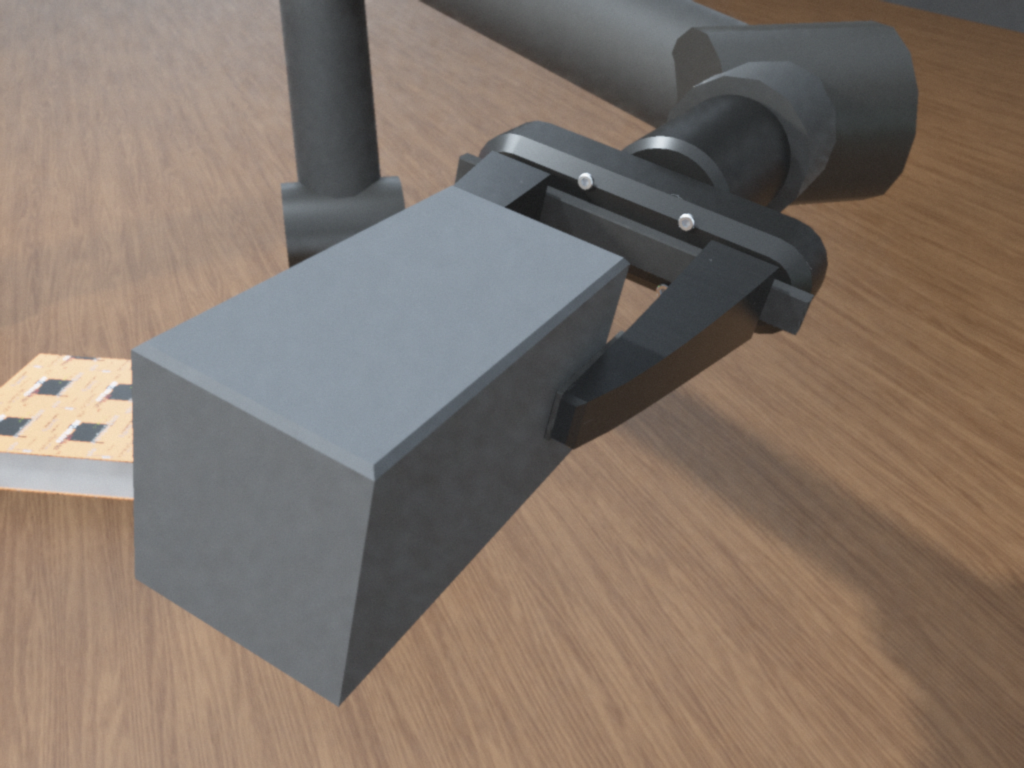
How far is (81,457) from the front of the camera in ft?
2.291

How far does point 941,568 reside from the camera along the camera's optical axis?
65.2 centimetres

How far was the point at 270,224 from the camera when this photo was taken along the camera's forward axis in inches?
46.93

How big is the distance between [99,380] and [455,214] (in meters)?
0.643

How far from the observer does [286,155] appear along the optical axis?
4.704 ft

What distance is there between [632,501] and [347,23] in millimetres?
388

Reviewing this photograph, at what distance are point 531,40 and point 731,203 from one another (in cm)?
25.3

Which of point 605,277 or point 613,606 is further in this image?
point 613,606

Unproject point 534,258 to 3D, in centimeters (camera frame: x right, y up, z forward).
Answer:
(0.5, 2.8, 22.2)

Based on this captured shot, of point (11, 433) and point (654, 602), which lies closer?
point (654, 602)

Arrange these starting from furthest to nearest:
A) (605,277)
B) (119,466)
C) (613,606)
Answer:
(119,466) → (613,606) → (605,277)

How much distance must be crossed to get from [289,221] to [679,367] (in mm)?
494

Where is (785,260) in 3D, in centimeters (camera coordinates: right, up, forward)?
(7.9, 3.6, 29.1)

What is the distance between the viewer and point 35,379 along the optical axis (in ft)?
2.605

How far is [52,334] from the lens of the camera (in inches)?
36.90

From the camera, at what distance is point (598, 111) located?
5.436 feet

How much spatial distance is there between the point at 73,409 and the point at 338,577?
65.9 centimetres

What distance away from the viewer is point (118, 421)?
2.428 feet

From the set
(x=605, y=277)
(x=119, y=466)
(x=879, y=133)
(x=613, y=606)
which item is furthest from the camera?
(x=119, y=466)

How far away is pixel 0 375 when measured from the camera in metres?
0.868

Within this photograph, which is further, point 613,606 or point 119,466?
point 119,466

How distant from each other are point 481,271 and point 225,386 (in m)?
0.068

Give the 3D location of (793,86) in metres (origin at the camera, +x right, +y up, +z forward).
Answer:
(0.108, 0.114, 0.387)
